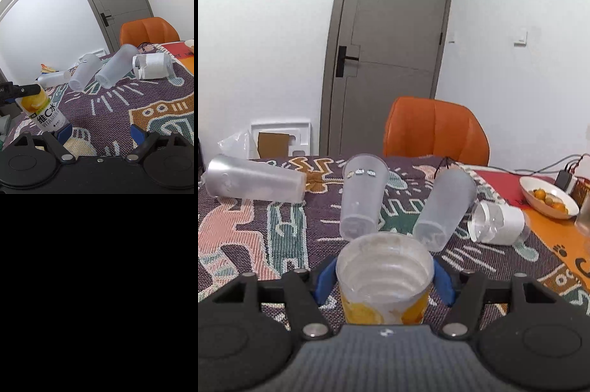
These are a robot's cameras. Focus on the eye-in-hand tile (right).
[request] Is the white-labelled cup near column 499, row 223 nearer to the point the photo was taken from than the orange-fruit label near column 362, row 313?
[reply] no
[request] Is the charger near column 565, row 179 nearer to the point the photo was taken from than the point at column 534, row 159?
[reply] yes
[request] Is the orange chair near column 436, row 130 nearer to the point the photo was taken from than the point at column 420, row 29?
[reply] yes
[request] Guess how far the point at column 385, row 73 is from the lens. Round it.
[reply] 160 cm
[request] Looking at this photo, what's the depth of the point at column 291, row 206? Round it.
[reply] 38 cm
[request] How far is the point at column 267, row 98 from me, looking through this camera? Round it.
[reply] 141 cm
